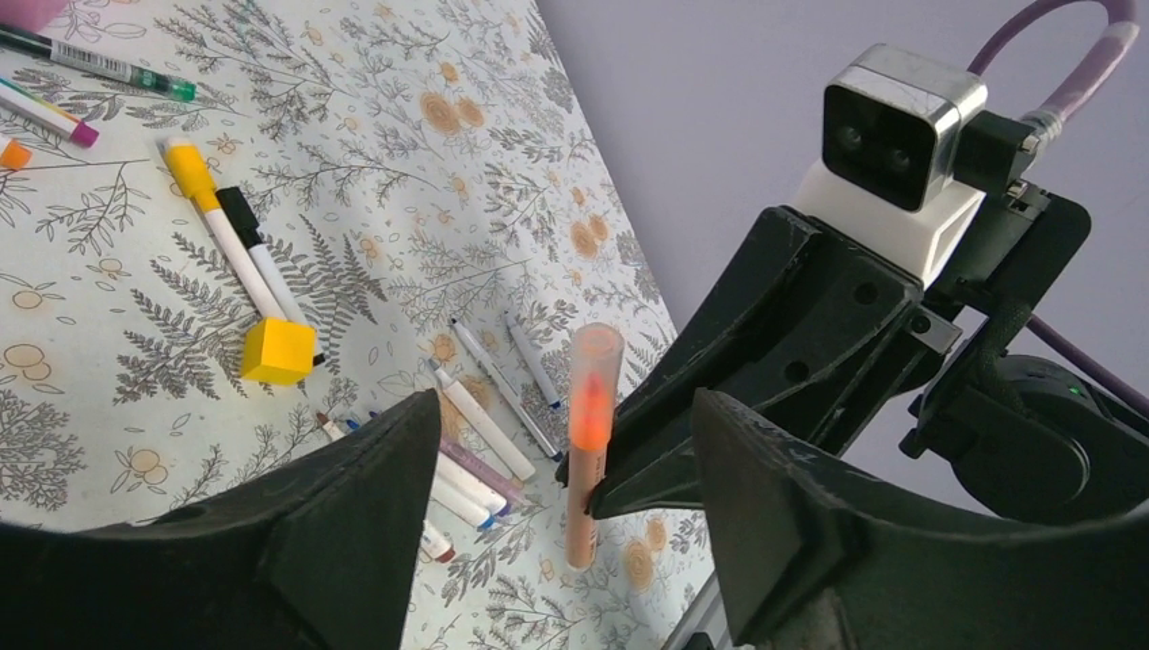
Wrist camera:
The camera sees the thin white pen at (525, 345) at a depth of 45.2 cm.
The distance between the camera and the black cap at (233, 203) comes out to 30.6 cm.
The real width of the translucent orange pen cap at (596, 345) is roughly 1.2 cm.
